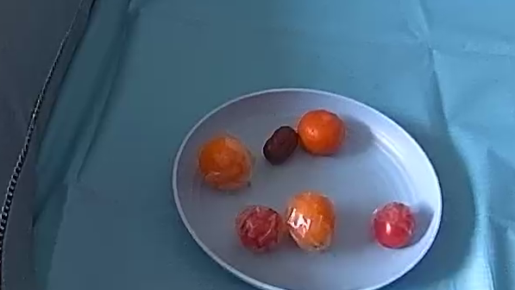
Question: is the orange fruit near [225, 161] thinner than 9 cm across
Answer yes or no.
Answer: yes

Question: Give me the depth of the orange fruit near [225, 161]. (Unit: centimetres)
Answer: 45.5

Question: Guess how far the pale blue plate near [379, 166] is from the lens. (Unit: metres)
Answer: 0.489

